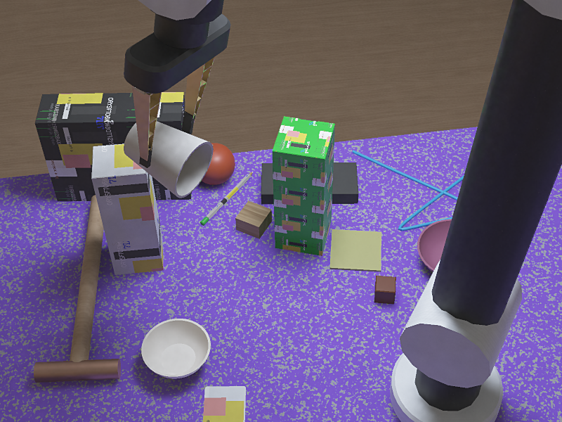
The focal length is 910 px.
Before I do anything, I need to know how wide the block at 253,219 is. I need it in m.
0.05 m
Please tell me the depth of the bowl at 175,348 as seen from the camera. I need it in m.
1.24 m
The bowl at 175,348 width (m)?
0.09 m
